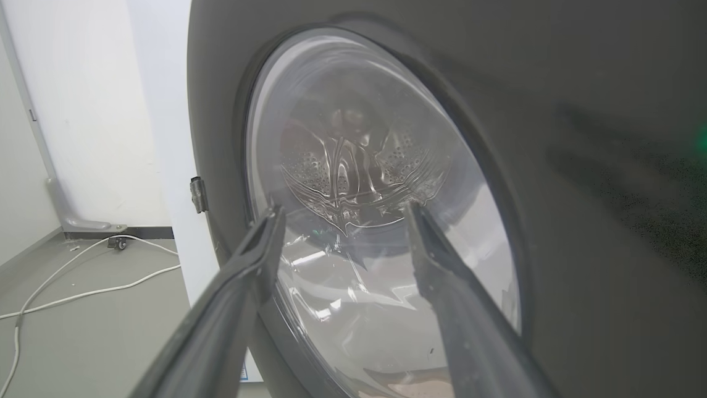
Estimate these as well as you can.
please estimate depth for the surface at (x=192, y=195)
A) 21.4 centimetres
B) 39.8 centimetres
B
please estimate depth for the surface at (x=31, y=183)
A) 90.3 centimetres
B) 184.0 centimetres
A
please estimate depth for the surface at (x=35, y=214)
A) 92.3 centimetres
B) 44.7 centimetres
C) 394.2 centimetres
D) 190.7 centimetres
A
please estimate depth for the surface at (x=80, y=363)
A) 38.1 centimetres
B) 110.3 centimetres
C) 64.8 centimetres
C
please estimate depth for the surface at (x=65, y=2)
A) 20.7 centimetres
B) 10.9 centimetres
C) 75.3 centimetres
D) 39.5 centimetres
C
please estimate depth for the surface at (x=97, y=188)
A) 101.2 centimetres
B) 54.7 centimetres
A
